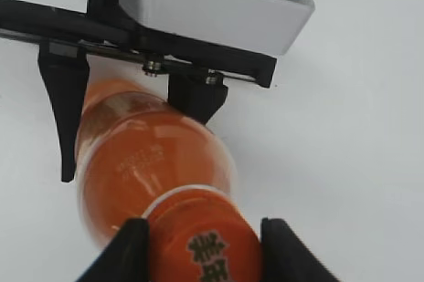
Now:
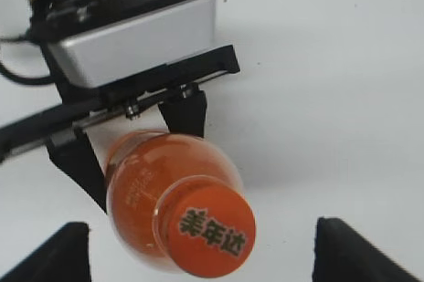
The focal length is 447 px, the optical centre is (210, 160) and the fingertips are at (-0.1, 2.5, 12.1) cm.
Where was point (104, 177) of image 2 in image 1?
[82, 114]
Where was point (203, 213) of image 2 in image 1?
[222, 247]
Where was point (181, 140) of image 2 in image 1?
[199, 129]
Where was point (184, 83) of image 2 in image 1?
[212, 68]
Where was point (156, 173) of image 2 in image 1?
[166, 157]
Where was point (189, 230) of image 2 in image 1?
[196, 252]
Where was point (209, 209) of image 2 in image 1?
[229, 247]
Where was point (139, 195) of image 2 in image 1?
[136, 170]
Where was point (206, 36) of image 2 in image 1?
[282, 43]
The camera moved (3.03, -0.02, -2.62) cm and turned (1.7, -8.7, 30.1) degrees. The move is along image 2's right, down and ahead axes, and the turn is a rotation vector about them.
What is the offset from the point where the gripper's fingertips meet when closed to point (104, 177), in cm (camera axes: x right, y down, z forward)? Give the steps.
Match in image 1: (82, 114)
Lens distortion: small
Corrected for the turn = (82, 114) rotated by (-1.7, 8.7, -30.1) degrees = (148, 179)
Shift in x = 148 - 104 = 44 px
Pixels from centre = 148 - 210 = -62 px
Depth = (focal length × move right - pixels from centre × move ahead) / shift = (447 × 3.03 - (-62) × (-2.62)) / 44 = (1354.41 - 162.44) / 44 = 1191.97 / 44 = 27.1 cm
Right of the camera = (x - centre x) × depth / focal length = (104 - 210) × 27.1 / 447 = -6.4 cm
Down from the camera = (y - centre y) × depth / focal length = (177 - 160) × 27.1 / 447 = 1.0 cm
Offset = (right, down, depth) - fingertips = (-6.4, 1.0, 27.1) - (-0.1, 2.5, 12.1) = (-6.3, -1.5, 15.0) cm
Between the fingers? no
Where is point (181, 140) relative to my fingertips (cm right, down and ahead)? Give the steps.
Match in image 1: (199, 129)
Lens distortion: small
Corrected for the turn = (199, 129) rotated by (-1.7, 8.7, -30.1) degrees = (253, 134)
Shift in x = 253 - 181 = 72 px
Pixels from centre = 253 - 210 = 43 px
Depth = (focal length × move right - pixels from centre × move ahead) / shift = (447 × 3.03 - 43 × (-2.62)) / 72 = (1354.41 - (-112.66)) / 72 = 1467.07 / 72 = 20.4 cm
Right of the camera = (x - centre x) × depth / focal length = (181 - 210) × 20.4 / 447 = -1.3 cm
Down from the camera = (y - centre y) × depth / focal length = (140 - 160) × 20.4 / 447 = -0.9 cm
Offset = (right, down, depth) - fingertips = (-1.3, -0.9, 20.4) - (-0.1, 2.5, 12.1) = (-1.2, -3.4, 8.3) cm
Between the fingers? no
